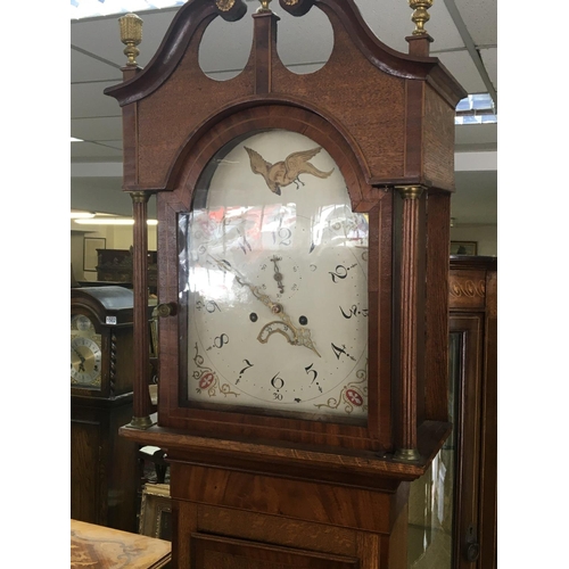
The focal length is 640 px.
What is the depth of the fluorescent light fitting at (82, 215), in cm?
790.6
